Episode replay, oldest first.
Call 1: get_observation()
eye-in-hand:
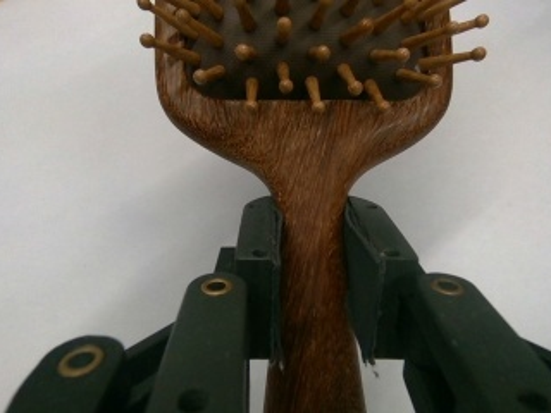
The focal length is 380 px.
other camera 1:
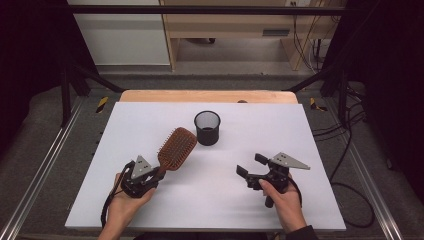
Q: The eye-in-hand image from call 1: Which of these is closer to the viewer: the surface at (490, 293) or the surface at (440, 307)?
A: surface at (440, 307)
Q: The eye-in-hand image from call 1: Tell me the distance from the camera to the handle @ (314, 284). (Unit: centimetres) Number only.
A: 8.8
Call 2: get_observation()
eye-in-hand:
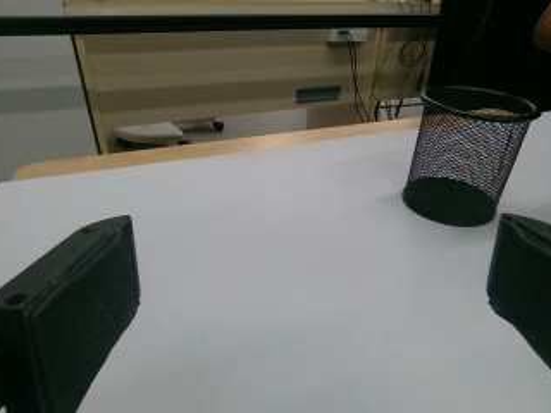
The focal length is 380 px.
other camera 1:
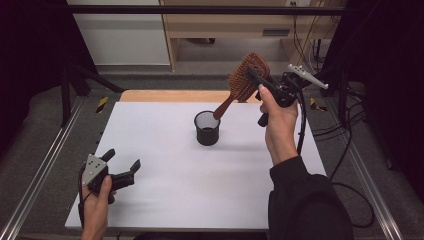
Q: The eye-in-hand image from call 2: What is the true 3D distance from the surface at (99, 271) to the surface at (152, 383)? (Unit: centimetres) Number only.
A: 14.1
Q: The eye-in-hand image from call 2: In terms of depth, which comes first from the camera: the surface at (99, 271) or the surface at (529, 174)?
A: surface at (99, 271)
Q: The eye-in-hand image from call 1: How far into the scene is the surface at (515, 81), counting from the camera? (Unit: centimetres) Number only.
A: 21.3
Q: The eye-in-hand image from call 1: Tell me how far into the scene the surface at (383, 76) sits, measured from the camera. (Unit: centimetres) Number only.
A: 9.4
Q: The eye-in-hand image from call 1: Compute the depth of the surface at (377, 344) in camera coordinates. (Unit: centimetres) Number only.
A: 7.6
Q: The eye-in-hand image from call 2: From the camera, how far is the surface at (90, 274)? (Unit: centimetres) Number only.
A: 7.1
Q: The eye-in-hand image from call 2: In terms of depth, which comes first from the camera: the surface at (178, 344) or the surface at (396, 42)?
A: surface at (178, 344)
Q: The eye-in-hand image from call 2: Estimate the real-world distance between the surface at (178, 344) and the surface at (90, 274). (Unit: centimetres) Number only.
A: 15.4
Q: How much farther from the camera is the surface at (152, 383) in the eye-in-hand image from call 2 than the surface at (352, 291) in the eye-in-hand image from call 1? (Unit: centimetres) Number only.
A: 10.1
